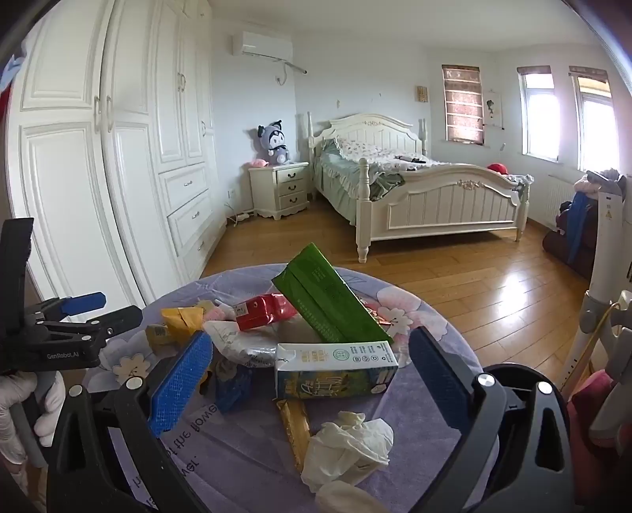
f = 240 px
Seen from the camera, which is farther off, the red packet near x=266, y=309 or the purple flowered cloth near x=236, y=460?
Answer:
The red packet.
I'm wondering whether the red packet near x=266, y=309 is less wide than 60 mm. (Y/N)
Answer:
Y.
